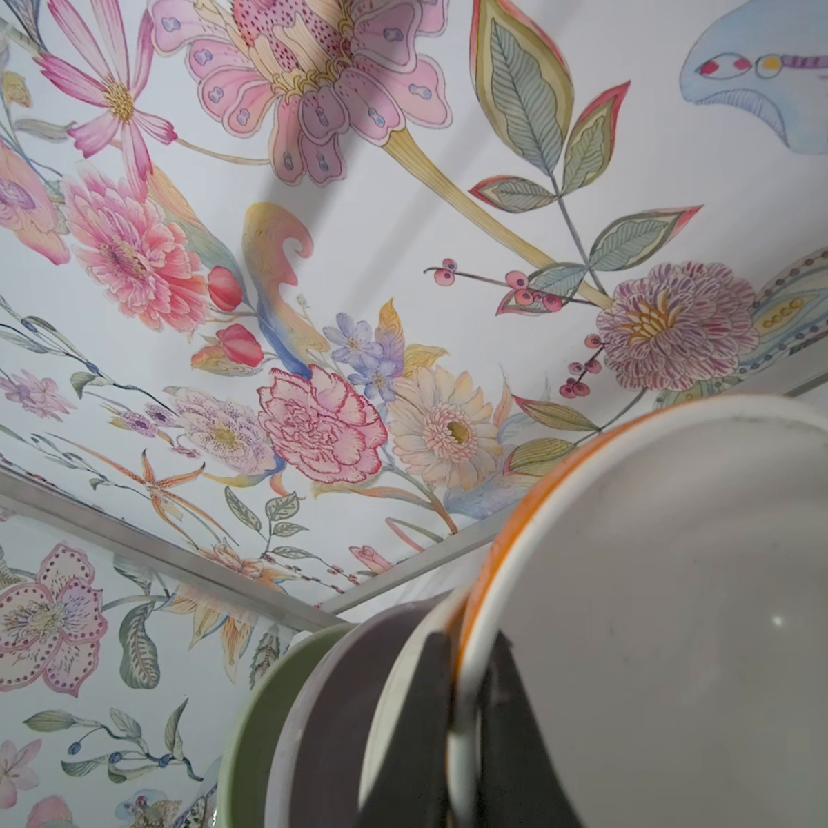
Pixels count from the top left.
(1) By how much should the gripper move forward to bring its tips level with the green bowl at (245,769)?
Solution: Around 4.8 cm
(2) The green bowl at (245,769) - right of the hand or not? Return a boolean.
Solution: False
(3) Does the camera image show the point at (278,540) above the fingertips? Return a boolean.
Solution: True
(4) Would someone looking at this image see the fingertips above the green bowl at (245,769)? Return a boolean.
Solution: True
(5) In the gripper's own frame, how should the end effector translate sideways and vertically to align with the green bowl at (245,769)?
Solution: Left by 9.1 cm; down by 13.7 cm
